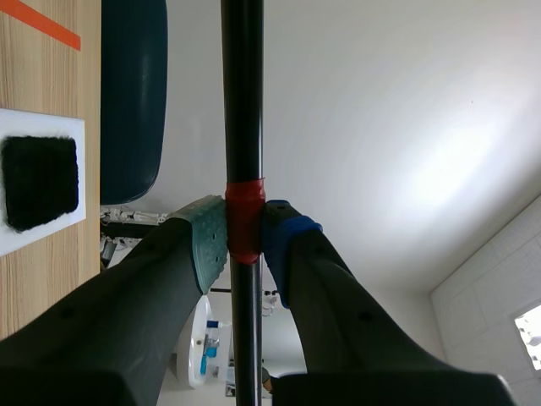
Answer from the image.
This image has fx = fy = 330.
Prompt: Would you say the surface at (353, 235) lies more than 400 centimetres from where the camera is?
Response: No.

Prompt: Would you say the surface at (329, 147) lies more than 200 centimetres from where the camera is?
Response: No.

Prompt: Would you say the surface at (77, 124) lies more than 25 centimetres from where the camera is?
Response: Yes.

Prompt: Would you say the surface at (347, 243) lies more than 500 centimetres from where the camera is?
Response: No.

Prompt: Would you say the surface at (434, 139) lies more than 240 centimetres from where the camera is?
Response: No.

